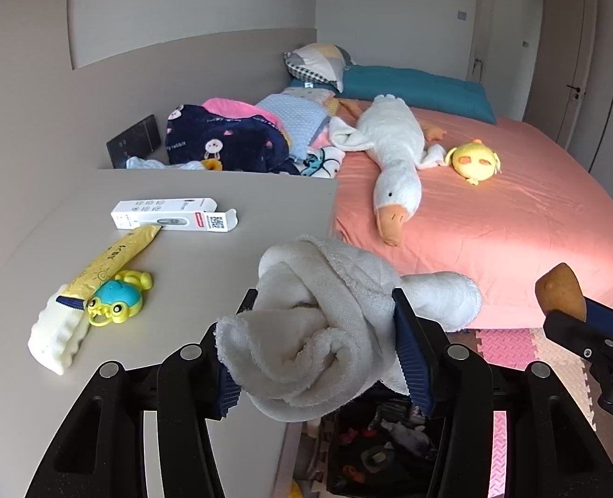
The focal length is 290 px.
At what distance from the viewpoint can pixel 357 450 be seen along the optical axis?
0.680 metres

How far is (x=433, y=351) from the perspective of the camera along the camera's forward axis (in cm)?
7.6

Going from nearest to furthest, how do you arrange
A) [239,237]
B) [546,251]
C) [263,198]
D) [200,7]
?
[239,237]
[263,198]
[200,7]
[546,251]

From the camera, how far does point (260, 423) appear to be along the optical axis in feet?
0.563

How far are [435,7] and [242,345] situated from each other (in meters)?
3.092

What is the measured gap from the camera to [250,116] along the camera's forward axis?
2.137 ft

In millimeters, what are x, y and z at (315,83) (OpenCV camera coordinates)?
(41, -1038, 1610)

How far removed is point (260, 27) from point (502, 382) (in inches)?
60.47

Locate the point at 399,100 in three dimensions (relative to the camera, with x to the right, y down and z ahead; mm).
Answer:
(412, -662, 1125)

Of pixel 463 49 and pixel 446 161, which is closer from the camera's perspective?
pixel 446 161

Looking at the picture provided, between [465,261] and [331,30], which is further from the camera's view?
[331,30]

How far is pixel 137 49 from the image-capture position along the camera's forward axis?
465mm

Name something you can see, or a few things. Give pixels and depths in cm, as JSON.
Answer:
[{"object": "yellow tube", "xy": [110, 262], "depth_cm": 23.3}, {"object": "crumpled white cloth", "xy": [325, 323], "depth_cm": 9.3}, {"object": "blue-yellow toy", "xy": [115, 299], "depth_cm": 21.2}, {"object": "white box", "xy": [171, 215], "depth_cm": 30.6}]

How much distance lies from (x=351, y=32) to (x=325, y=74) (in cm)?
118.2

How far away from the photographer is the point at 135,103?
0.526m

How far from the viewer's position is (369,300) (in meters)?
0.099

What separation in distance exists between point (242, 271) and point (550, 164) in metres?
1.658

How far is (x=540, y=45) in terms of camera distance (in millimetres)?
1705
